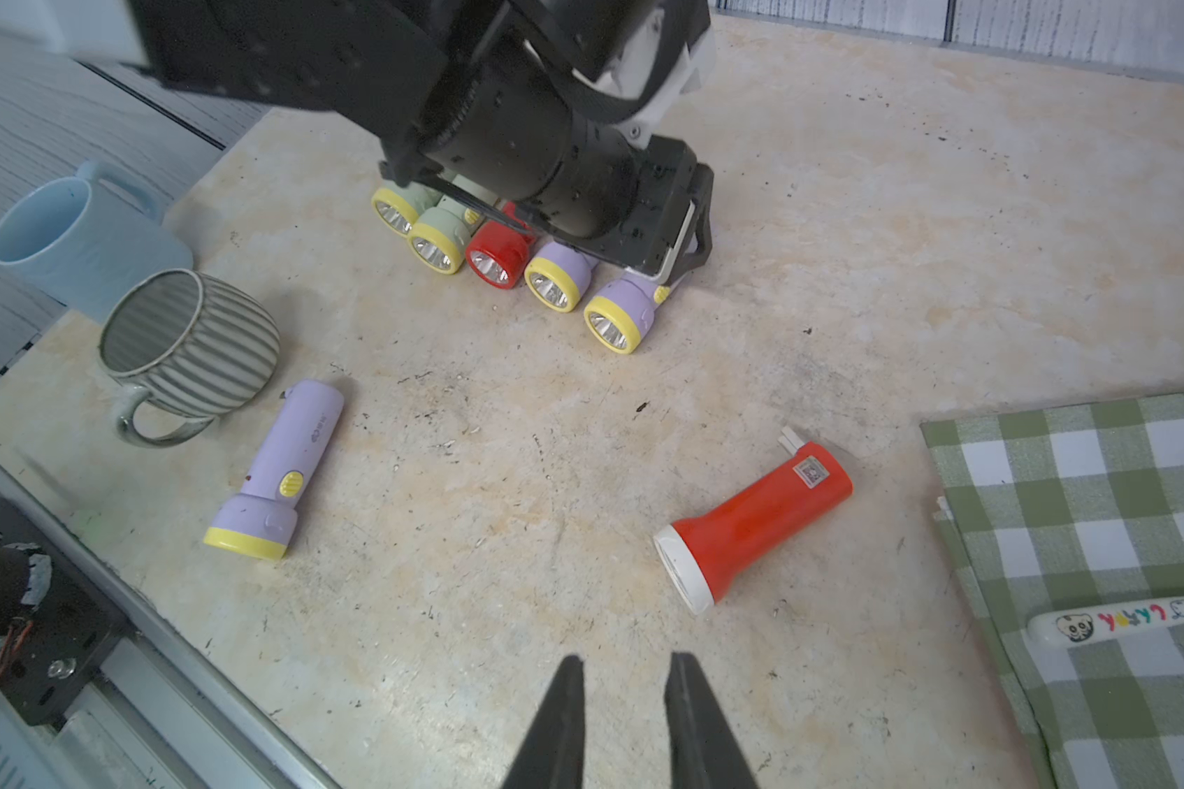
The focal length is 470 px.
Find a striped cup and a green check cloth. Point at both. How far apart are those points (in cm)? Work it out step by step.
Striped cup: at (188, 344), depth ≈ 32.9 cm
Green check cloth: at (1115, 502), depth ≈ 25.0 cm
Difference across the image ≈ 57.6 cm
Depth difference = 32.9 - 25.0 = 7.9 cm
Distance = sqrt(difference across the image^2 + depth difference^2) = sqrt(57.6^2 + 7.9^2) = 58.1 cm
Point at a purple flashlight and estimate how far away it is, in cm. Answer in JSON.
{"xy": [254, 525], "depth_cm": 30.7}
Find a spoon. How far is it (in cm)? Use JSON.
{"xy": [1092, 624], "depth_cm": 22.6}
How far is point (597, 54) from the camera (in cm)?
16.9
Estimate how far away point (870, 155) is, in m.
0.388
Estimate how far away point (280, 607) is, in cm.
31.9
